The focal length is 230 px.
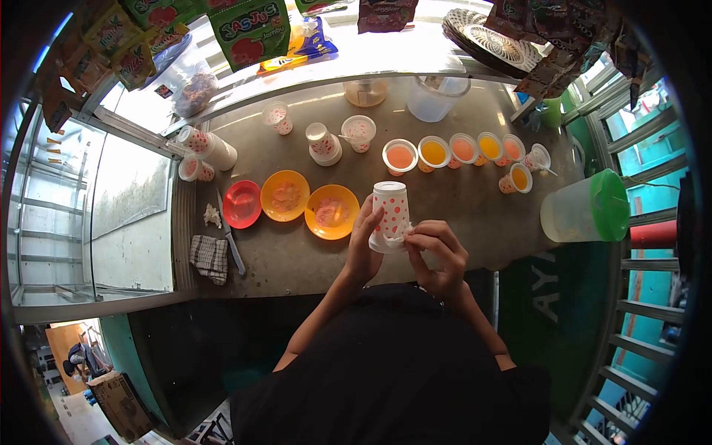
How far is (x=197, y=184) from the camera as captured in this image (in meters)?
0.584

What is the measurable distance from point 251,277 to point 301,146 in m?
0.357

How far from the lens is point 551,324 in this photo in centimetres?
63.1

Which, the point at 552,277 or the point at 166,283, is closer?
the point at 166,283

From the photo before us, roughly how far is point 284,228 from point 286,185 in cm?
10.6

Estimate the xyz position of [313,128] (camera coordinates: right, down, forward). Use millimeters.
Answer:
(-67, -203, 424)

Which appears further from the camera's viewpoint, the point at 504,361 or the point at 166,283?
the point at 166,283

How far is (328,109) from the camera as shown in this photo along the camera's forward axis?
54.0 centimetres

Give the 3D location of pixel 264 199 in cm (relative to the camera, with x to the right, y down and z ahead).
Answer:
(-20.0, -7.1, 52.5)

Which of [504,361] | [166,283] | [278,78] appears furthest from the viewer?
[166,283]

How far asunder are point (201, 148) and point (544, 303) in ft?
4.886

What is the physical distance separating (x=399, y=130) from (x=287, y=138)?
0.292 m

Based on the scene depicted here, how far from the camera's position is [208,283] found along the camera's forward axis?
1.744ft

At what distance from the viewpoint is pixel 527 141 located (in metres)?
0.487

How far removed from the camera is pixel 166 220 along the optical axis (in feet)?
1.518

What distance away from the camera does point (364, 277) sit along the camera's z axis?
0.339 metres

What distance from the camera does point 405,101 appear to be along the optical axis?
52.3cm

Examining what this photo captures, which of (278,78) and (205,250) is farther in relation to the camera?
(205,250)

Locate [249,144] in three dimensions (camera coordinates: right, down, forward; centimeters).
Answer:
(-27.1, -23.6, 56.6)

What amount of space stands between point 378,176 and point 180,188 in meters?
0.530

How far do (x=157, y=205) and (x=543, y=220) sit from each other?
107.3cm

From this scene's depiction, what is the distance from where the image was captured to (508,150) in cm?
45.6

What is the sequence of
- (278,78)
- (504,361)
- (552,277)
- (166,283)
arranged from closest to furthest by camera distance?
(504,361), (278,78), (166,283), (552,277)
